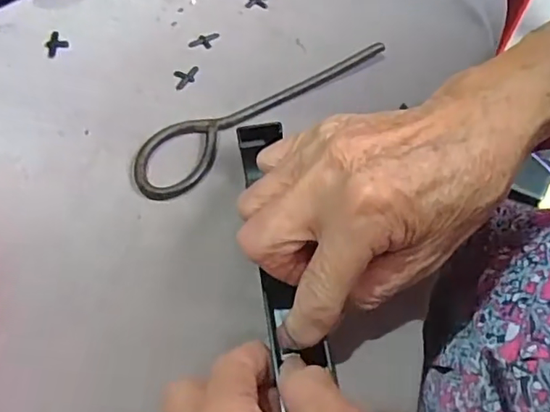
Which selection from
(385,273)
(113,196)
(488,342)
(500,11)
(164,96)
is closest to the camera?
(385,273)

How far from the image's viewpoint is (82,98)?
1.114 ft

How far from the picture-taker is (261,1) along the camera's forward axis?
38.5 centimetres

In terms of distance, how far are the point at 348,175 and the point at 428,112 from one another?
0.06m

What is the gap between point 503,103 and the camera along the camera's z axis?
0.23m

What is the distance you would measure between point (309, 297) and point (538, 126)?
123 millimetres

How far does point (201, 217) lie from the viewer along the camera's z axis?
0.29m

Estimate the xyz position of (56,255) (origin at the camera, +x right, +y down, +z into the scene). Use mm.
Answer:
(-112, 25, 289)

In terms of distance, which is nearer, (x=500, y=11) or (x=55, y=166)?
(x=55, y=166)

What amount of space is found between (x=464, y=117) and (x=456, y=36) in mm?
167

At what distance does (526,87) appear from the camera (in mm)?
233

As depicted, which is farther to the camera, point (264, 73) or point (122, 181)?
point (264, 73)

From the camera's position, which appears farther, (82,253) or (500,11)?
(500,11)

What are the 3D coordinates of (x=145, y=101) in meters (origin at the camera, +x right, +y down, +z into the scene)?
(-0.078, -0.064, 0.335)

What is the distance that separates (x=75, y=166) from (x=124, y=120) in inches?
1.55

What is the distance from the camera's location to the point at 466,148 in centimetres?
21.4

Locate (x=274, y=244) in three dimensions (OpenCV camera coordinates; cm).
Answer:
(0.0, 1.5, 21.7)

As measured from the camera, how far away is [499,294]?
29.5cm

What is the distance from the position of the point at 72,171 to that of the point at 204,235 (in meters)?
0.09

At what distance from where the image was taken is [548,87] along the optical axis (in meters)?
0.23

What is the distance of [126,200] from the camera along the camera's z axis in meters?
0.30

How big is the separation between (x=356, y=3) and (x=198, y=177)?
7.03 inches

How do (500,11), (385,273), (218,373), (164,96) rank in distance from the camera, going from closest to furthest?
(218,373)
(385,273)
(164,96)
(500,11)
